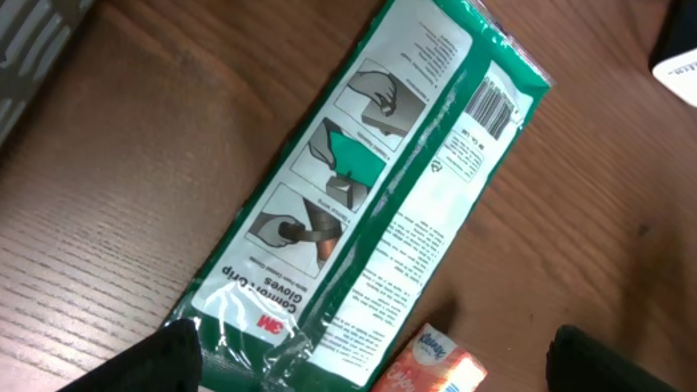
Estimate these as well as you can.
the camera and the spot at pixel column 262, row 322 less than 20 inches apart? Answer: yes
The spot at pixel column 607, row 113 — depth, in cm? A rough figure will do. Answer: 35 centimetres
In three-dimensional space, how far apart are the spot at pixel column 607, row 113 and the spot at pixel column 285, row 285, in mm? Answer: 302 millimetres
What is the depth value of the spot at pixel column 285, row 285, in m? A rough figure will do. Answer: 0.26 metres
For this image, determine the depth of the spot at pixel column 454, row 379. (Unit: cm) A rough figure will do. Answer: 26 centimetres
